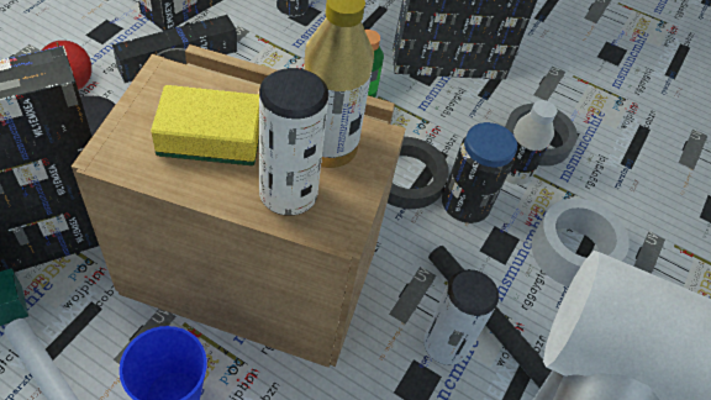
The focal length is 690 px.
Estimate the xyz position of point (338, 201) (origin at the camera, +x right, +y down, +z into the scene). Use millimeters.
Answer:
(-15, 2, 626)

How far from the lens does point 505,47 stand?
3.408 feet

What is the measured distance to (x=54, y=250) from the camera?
2.635 feet

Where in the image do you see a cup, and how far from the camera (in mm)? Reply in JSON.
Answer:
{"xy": [164, 373], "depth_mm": 747}

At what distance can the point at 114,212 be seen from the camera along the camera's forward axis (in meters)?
0.651

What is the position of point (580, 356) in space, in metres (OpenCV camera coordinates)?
(0.136, 0.095, 0.427)

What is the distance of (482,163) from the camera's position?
2.700 feet

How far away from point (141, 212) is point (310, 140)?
205 mm

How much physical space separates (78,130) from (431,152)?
47.4 cm

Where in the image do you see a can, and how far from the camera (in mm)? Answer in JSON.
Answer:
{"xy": [461, 316], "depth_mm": 702}

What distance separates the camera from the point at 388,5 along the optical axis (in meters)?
1.172

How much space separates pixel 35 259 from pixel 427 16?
2.022 feet

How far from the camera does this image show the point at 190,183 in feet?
2.032

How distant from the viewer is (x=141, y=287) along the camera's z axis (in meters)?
0.765

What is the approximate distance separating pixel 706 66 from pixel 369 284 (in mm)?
717

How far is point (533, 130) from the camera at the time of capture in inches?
35.15
